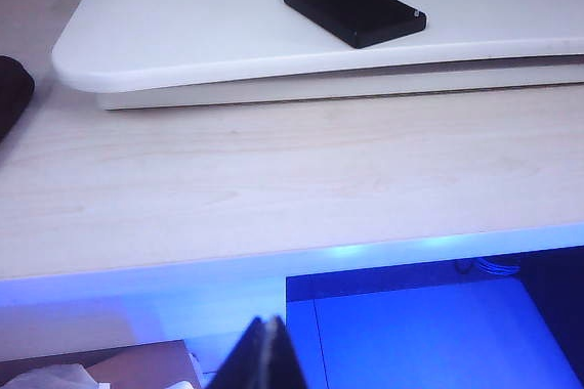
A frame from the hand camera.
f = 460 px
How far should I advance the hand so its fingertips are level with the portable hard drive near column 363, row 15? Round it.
About 34 centimeters
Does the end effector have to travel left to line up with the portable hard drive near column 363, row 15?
No
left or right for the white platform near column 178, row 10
Left
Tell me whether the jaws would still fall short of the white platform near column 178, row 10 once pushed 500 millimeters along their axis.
No
